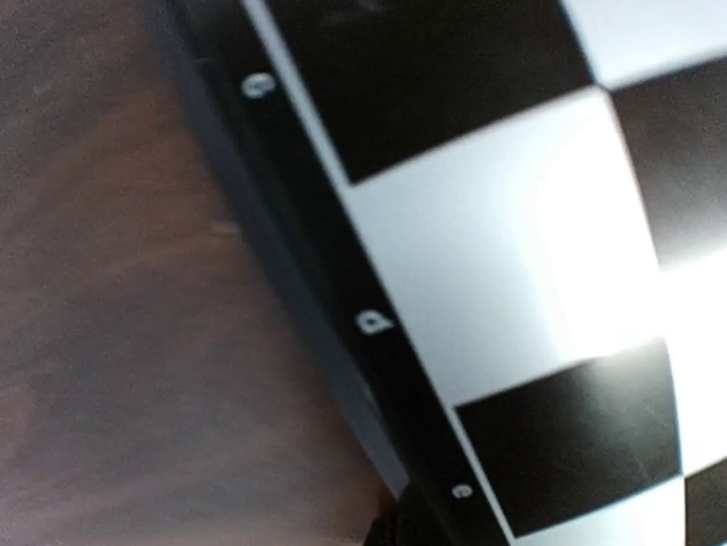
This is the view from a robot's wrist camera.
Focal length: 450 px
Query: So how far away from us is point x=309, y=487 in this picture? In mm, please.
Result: ~89 millimetres.
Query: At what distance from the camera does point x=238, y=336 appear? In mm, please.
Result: ~79 millimetres.
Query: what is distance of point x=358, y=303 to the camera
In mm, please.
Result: ~69 millimetres.
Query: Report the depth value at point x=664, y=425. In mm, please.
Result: ~68 millimetres.
